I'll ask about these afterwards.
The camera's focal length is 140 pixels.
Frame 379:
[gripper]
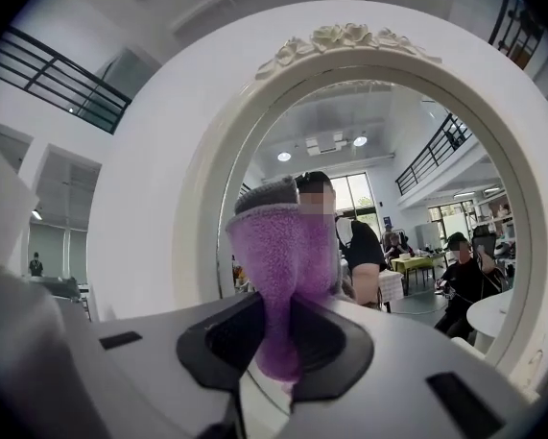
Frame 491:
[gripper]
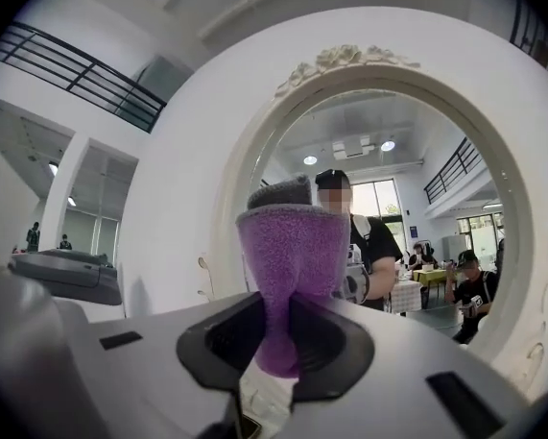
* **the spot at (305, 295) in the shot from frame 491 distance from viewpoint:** 9.0 centimeters
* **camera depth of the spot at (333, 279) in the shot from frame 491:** 9.6 centimeters
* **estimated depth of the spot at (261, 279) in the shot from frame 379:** 9.6 centimeters
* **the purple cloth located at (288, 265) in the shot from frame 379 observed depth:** 9.6 centimeters
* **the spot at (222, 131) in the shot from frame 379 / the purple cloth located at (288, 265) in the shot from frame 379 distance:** 17.0 centimeters
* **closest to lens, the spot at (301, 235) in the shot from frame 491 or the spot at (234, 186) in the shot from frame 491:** the spot at (301, 235) in the shot from frame 491
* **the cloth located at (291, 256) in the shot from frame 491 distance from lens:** 9.4 centimeters
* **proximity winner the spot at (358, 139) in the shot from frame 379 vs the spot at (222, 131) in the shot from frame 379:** the spot at (222, 131) in the shot from frame 379
